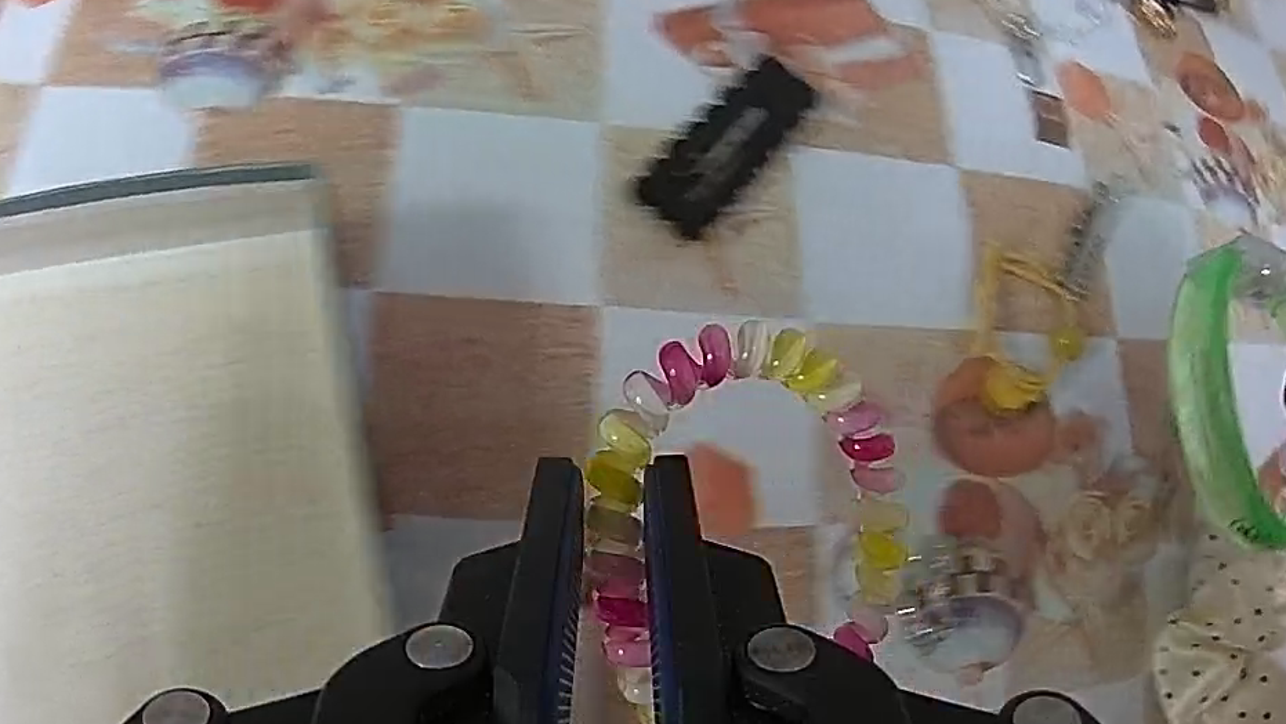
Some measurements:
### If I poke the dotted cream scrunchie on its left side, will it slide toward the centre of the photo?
no

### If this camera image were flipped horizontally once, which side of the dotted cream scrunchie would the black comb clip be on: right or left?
right

